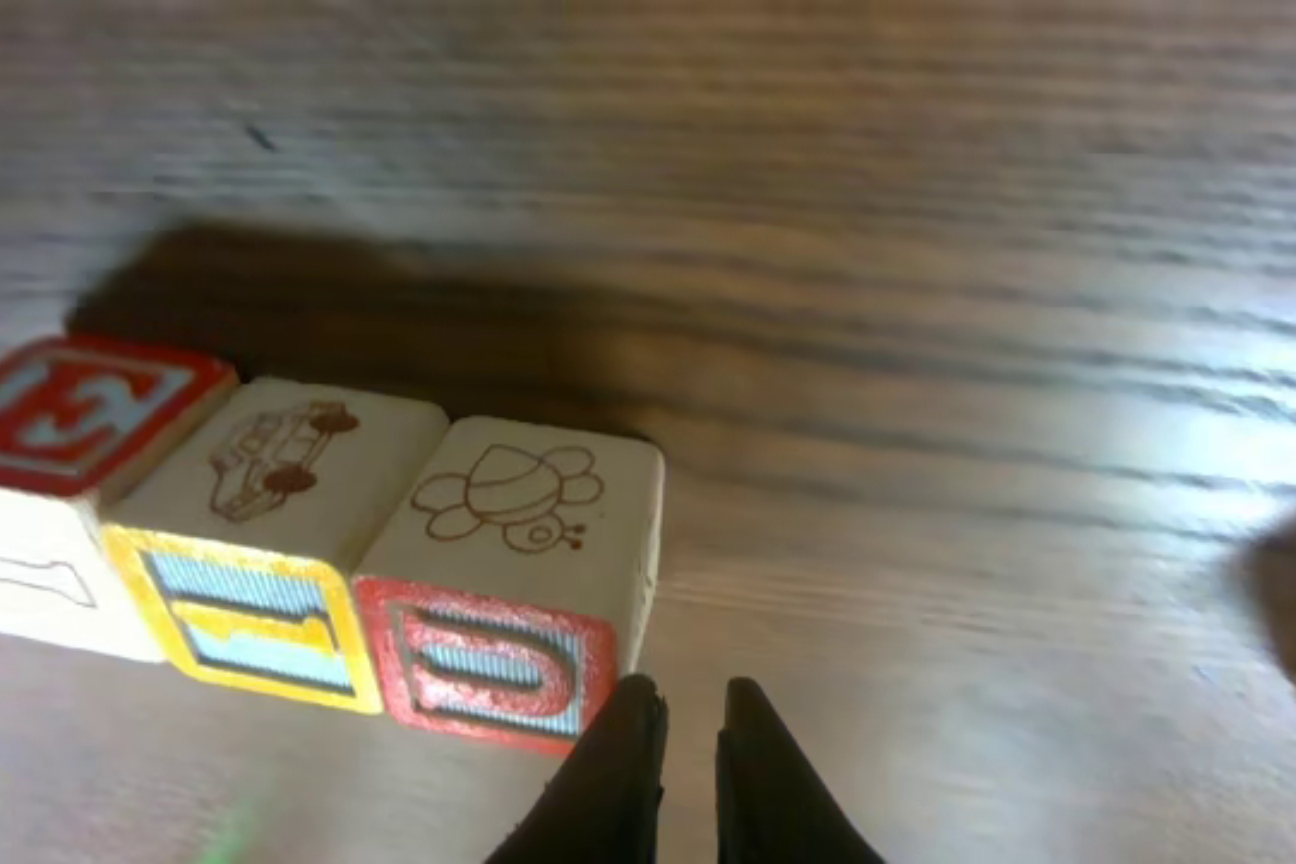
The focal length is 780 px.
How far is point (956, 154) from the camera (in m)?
0.079
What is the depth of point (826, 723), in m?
0.139
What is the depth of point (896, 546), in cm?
11.2
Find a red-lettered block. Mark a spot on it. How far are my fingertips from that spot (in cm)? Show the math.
Where the fingertips would meet: pixel (682, 715), depth ≈ 9.5 cm
Red-lettered block: pixel (49, 433), depth ≈ 9.7 cm
Forward = object depth - fingertip depth = 9.7 - 9.5 = 0.2 cm
Right of the fingertips ≈ -7.9 cm
Down from the fingertips ≈ -3.4 cm
Distance = √(forward² + right² + down²) = √(0.2² + (-7.9)² + (-3.4)²) = 8.6 cm
